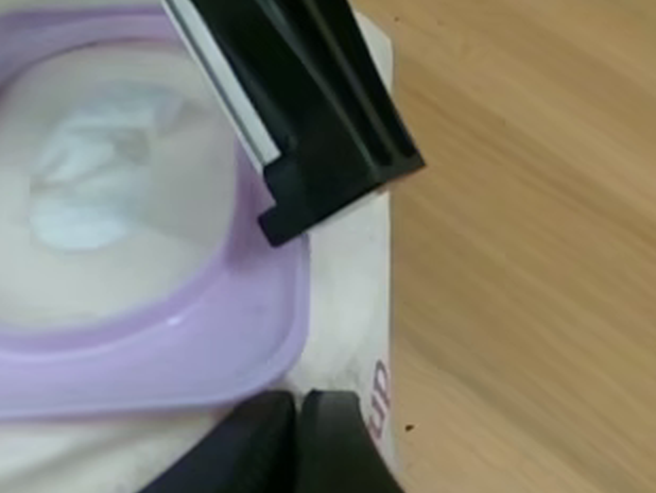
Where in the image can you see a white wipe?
[105, 164]

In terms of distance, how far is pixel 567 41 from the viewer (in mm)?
368

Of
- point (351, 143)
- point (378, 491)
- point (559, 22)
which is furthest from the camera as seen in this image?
point (559, 22)

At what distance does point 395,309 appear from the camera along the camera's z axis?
0.235 m

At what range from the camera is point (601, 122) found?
0.328 m

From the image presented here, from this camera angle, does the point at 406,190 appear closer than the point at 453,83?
Yes

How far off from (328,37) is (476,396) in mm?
126

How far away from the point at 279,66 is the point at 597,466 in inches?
5.82

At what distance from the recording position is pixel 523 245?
10.50 inches

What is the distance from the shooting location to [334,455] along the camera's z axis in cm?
10.4

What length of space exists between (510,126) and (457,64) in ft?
0.126

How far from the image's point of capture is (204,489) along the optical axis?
0.304ft

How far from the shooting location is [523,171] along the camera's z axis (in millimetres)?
294

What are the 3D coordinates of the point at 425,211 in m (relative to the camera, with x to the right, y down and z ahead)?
(0.032, -0.011, 0.266)

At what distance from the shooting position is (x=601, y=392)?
0.232 metres

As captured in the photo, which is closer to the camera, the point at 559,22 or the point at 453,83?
the point at 453,83

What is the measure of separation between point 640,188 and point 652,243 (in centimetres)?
2.9

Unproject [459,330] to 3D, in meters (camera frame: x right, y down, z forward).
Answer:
(0.038, 0.024, 0.235)
